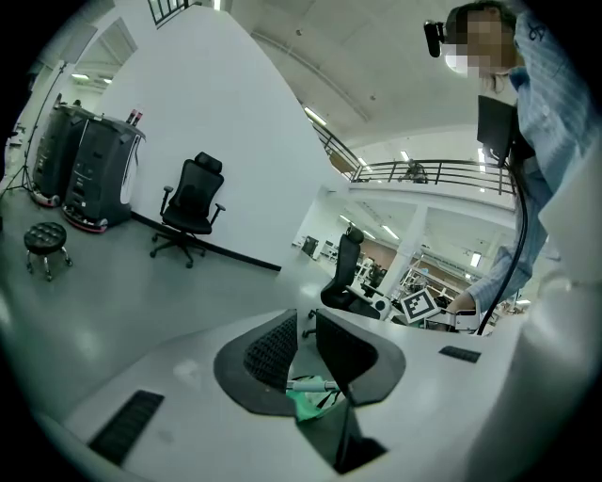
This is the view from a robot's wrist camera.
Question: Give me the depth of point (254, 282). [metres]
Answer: 1.78 m

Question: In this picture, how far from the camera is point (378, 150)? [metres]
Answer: 5.31 m

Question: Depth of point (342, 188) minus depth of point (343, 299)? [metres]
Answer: 3.22 m

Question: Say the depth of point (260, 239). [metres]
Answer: 2.19 m

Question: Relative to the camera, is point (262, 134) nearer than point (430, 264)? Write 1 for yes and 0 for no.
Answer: 1

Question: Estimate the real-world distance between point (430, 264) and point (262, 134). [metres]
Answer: 7.00 m

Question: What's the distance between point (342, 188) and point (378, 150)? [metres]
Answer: 3.24 m

